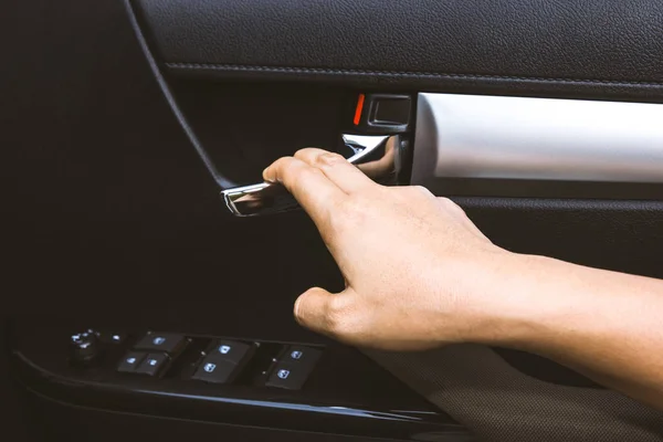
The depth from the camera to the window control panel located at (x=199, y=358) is 38.2 inches.
